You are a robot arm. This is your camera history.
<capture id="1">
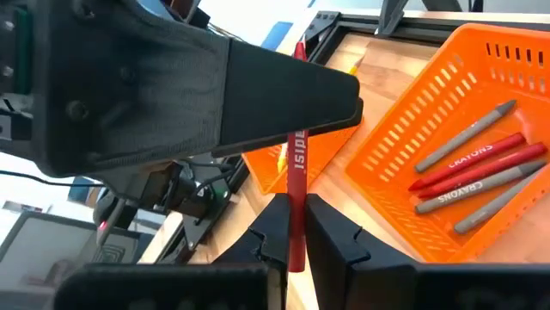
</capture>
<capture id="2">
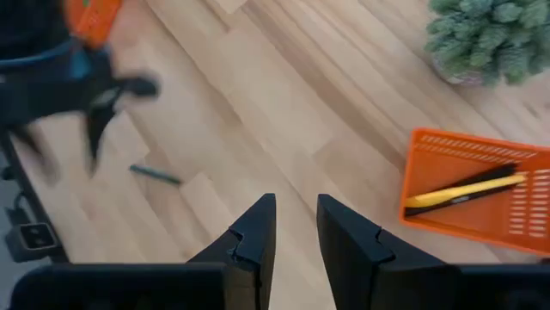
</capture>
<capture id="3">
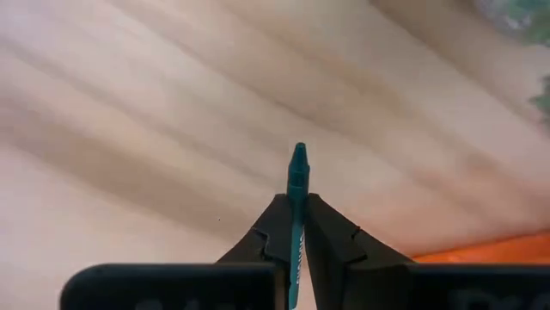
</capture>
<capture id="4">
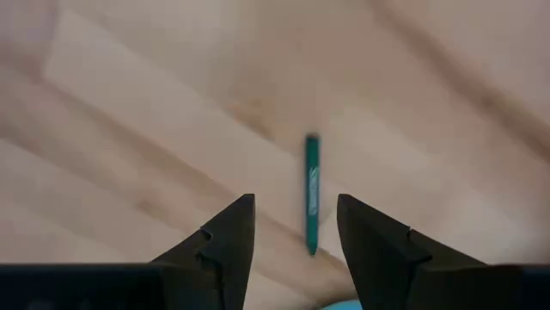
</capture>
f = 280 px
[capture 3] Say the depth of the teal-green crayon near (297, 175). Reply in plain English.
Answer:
About 99 millimeters from the camera.
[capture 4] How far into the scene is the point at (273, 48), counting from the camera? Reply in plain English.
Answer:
145 millimeters, roughly.
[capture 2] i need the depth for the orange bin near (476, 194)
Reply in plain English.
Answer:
It's roughly 332 millimeters from the lens.
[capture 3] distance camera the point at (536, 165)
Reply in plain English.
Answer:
Roughly 136 millimeters.
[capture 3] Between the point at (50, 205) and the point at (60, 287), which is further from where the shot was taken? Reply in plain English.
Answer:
The point at (60, 287) is farther.
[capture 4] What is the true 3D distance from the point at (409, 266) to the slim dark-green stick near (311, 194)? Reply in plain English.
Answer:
Around 115 millimeters, point to point.
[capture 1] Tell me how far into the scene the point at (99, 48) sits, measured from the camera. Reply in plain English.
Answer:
72 millimeters from the camera.
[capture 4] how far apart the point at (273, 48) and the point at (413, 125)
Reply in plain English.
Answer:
Estimated: 91 millimeters.
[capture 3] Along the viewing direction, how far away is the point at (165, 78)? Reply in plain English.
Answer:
Close to 122 millimeters.
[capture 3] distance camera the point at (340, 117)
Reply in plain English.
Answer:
I'd estimate 128 millimeters.
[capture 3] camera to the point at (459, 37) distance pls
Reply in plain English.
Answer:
Around 115 millimeters.
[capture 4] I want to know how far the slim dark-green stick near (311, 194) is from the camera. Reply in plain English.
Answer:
The camera is 176 millimeters from the slim dark-green stick near (311, 194).
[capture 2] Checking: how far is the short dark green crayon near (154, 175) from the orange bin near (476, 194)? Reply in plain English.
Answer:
I get 433 millimeters.
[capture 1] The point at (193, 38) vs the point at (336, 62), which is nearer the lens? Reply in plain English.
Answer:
The point at (193, 38) is closer to the camera.
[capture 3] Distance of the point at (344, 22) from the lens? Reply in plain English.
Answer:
I'd estimate 113 millimeters.
